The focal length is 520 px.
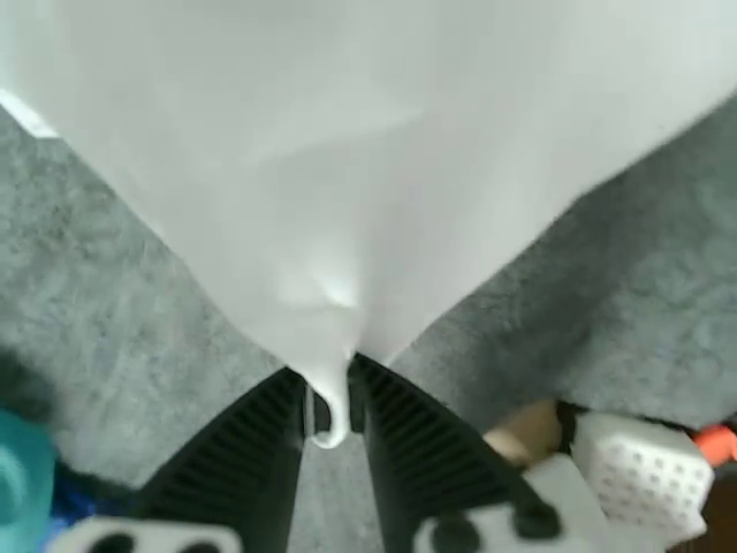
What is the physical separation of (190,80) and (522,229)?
0.11m

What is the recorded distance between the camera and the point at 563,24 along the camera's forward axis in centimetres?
14.5

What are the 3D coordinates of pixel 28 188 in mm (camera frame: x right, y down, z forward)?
(-88, -23, 135)

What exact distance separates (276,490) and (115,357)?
8.8 cm

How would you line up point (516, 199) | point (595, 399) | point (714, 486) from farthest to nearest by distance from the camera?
point (714, 486) → point (595, 399) → point (516, 199)

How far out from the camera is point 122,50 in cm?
13.5

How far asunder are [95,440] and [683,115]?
8.46 inches

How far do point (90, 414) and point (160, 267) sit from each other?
6.2 cm

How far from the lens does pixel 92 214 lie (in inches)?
5.53

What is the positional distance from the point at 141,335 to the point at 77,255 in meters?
0.03

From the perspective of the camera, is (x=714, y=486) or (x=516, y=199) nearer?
(x=516, y=199)

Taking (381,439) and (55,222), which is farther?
(55,222)

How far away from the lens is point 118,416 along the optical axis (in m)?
0.17

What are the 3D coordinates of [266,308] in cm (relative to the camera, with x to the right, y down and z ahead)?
(-3.4, 1.0, 17.4)

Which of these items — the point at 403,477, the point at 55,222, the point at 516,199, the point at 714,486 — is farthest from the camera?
the point at 714,486

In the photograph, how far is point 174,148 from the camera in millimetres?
148

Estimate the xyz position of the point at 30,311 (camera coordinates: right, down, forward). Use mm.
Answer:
(-98, 10, 152)

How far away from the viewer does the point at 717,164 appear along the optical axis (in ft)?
0.51

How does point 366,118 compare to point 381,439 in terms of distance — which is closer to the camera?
point 381,439

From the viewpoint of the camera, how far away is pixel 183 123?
0.14 meters

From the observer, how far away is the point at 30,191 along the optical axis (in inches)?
5.34

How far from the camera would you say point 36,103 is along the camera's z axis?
0.13m

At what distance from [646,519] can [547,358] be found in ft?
0.29
